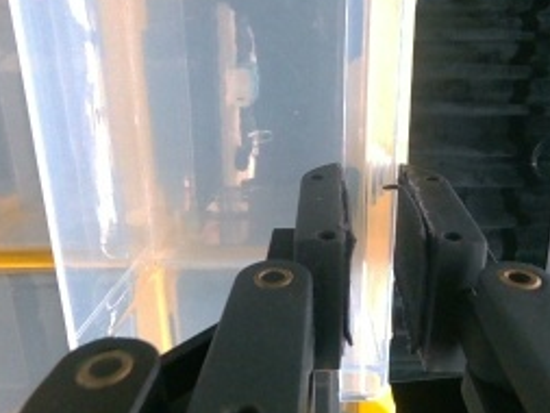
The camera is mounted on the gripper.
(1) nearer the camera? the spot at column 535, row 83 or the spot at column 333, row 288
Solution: The spot at column 333, row 288
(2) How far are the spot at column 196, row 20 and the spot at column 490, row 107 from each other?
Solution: 2081 millimetres
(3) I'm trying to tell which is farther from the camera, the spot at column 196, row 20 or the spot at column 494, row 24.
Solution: The spot at column 494, row 24
